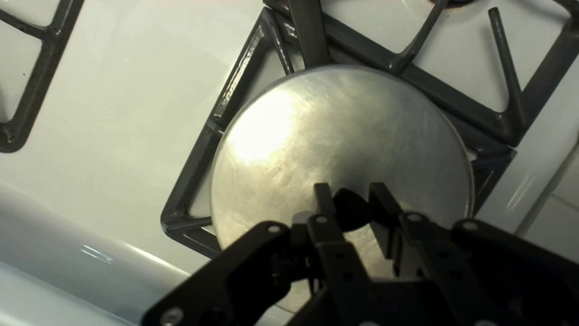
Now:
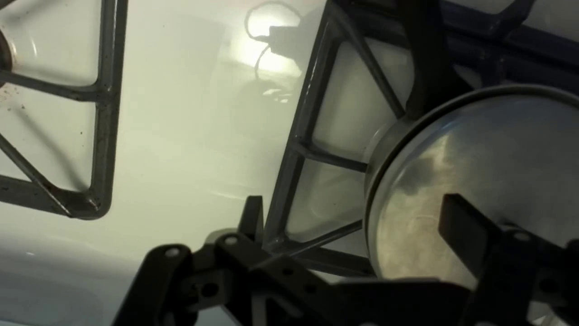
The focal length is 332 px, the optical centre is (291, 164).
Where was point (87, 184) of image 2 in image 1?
[9, 117]
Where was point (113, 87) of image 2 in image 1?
[62, 32]
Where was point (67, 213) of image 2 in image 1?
out of view
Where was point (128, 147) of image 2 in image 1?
[60, 90]
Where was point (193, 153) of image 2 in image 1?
[118, 111]
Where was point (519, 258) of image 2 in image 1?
on the gripper
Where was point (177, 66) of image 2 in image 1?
[124, 30]
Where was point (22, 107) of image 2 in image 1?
out of view
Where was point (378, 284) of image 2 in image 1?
on the gripper
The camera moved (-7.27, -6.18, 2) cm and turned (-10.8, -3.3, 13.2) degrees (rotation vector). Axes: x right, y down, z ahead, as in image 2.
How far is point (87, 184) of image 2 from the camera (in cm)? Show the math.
Same point in image 1: (9, 117)
Lens distortion: small
Without the rotation = (9, 117) rotated by (10.8, 3.3, -13.2) degrees = (23, 119)
Parallax in y = 119 - 184 = -65 px
Pixels from centre = 119 - 164 = -45 px
Depth = (focal length · move down - pixels from centre · move ahead) / parallax = (332 · (-6.18) - (-45) · 2) / (-65) = (-2051.76 - (-90)) / (-65) = -1961.76 / (-65) = 30.2 cm
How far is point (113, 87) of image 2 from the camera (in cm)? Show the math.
Same point in image 1: (62, 32)
Lens distortion: small
Without the rotation = (62, 32) rotated by (10.8, 3.3, -13.2) degrees = (40, 19)
Parallax in x = 40 - 113 = -73 px
Pixels from centre = 40 - 291 = -251 px
Depth = (focal length · move right - pixels from centre · move ahead) / parallax = (332 · (-7.27) - (-251) · 2) / (-73) = (-2413.64 - (-502)) / (-73) = -1911.64 / (-73) = 26.2 cm
